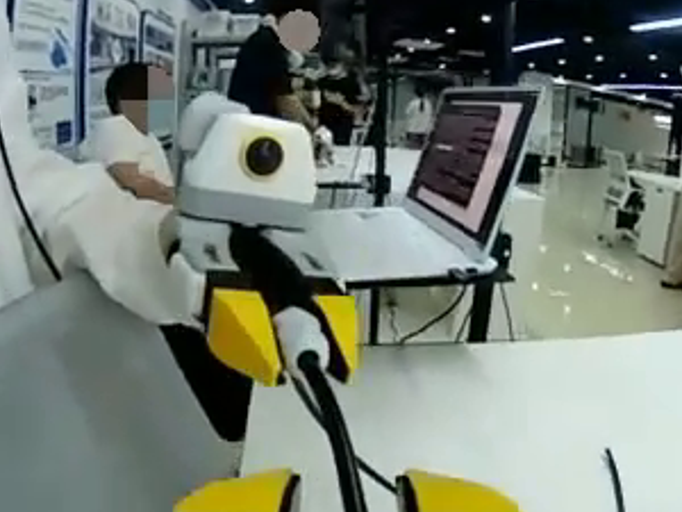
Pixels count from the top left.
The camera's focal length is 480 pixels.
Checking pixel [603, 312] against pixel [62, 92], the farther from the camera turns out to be pixel [603, 312].
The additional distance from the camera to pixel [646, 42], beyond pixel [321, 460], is 4.0 meters.
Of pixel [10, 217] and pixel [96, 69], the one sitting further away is pixel [96, 69].
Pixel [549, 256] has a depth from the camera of 3.7 meters.
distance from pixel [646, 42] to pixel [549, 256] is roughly 3.3 meters
